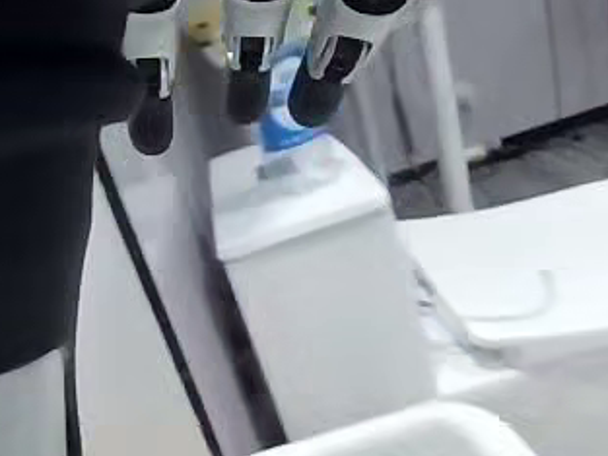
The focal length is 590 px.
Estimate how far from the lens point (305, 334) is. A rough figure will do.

approximately 52 cm

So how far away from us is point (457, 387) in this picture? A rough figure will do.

approximately 58 cm

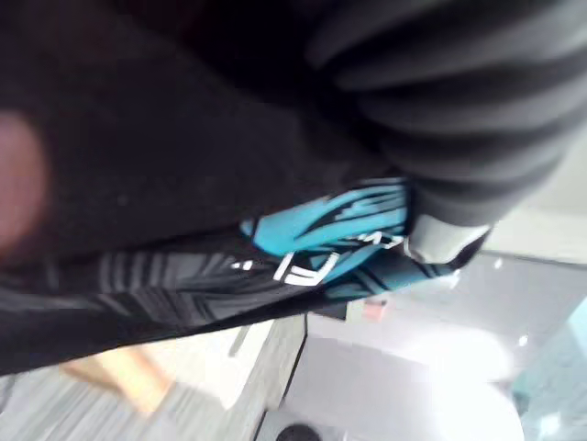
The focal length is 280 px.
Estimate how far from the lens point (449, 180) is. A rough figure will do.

approximately 6 cm

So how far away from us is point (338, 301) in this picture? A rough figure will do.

approximately 10 cm

